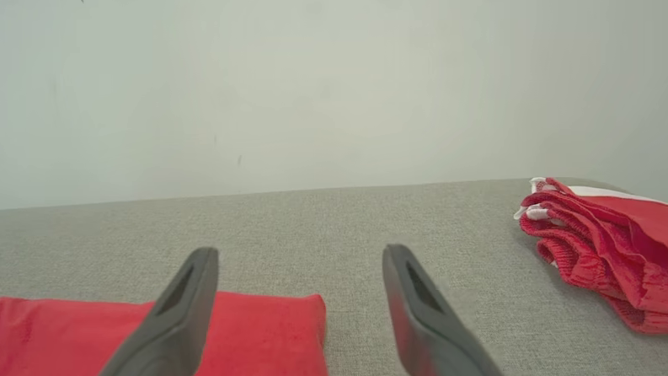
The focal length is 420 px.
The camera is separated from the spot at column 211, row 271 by 0.103 m.
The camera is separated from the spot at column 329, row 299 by 0.288 m.
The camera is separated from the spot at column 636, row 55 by 0.612 m.
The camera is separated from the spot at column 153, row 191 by 0.678 m.
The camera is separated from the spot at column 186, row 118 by 0.641 m.
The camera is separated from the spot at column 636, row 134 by 0.648 m.
